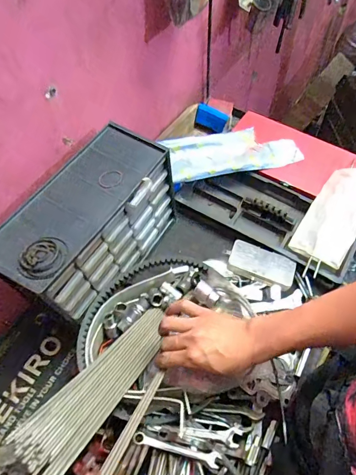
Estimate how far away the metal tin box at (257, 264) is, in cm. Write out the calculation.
Edge pixels: (230, 253), (294, 277)
True size across the view ≈ 13.3 cm
Size in the image = √((294 − 230)² + (277 − 253)²) = 68 px
Focal length ≈ 350 px
Distance from the camera = focal length × true size / size in the image = 350 × 13.3 / 68 = 68.5 cm
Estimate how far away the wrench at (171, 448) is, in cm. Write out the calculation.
Edge pixels: (134, 434), (216, 460)
True size across the view ≈ 12.2 cm
Size in the image = √((216 − 134)² + (460 − 434)²) = 86 px
Distance from the camera = focal length × true size / size in the image = 350 × 12.2 / 86 = 49.7 cm
